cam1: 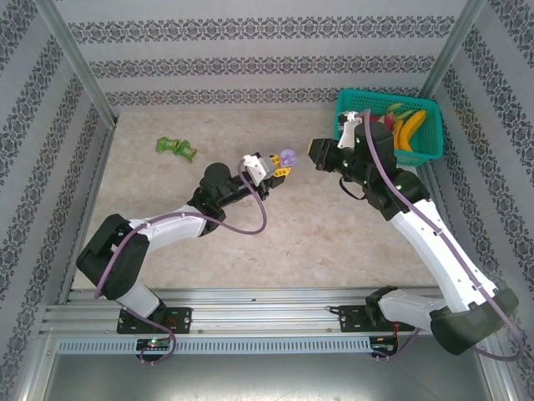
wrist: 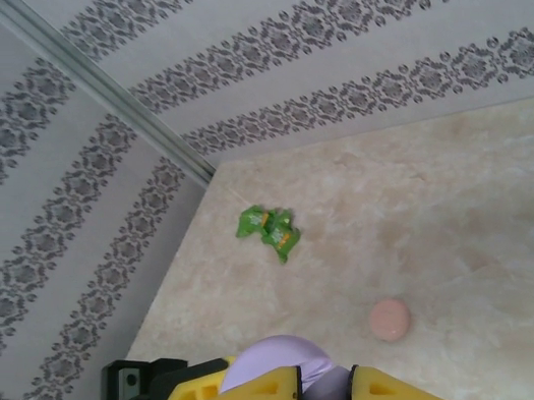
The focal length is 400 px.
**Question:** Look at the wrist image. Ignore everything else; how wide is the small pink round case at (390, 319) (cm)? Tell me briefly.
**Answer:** That'd be about 4.8 centimetres.

